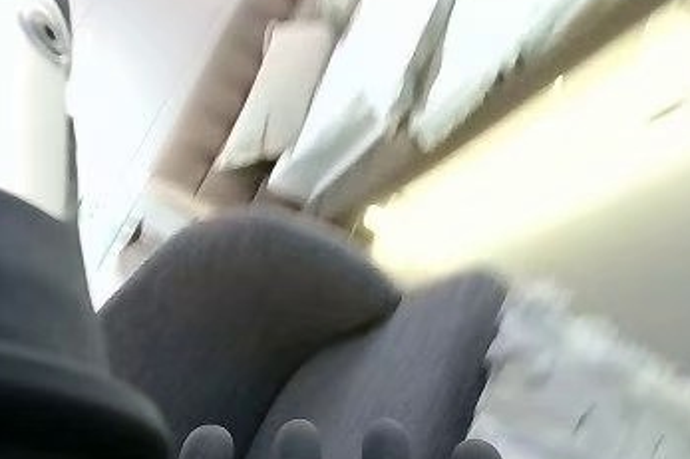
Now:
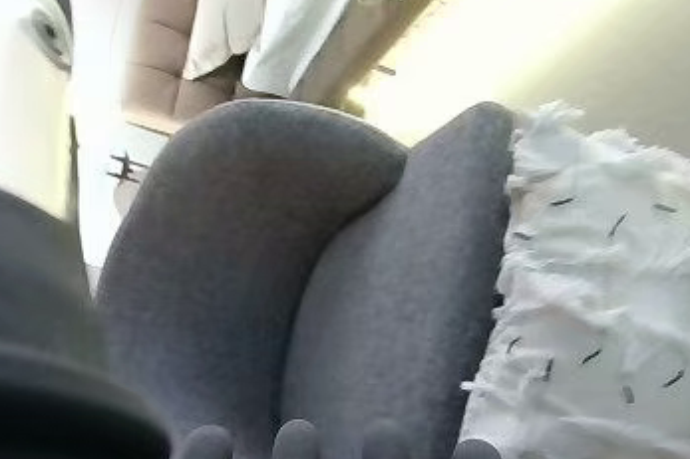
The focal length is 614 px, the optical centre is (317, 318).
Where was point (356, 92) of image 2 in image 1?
[371, 213]
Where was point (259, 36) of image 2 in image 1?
[292, 147]
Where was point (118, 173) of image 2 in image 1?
[128, 235]
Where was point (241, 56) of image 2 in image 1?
[272, 161]
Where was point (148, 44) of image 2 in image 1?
[189, 128]
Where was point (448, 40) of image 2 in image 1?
[463, 190]
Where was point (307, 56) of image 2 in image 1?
[332, 174]
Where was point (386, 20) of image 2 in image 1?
[411, 162]
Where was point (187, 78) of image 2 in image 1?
[217, 168]
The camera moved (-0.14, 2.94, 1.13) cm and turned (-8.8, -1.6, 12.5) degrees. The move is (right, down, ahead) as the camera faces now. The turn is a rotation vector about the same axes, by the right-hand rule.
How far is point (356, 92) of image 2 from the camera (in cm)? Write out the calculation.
Same point in image 1: (371, 213)
Lens distortion: small
Corrected for the turn = (371, 213) rotated by (8.8, 1.6, -12.5) degrees = (355, 101)
Shift in y = 101 − 92 = 9 px, too small to triangulate
Depth by eye ≈ 209.7 cm
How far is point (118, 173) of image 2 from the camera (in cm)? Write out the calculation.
Same point in image 1: (128, 235)
Lens distortion: small
Corrected for the turn = (128, 235) rotated by (8.8, 1.6, -12.5) degrees = (117, 181)
Shift in y = 181 − 173 = 8 px, too small to triangulate
Depth by eye ≈ 240.0 cm
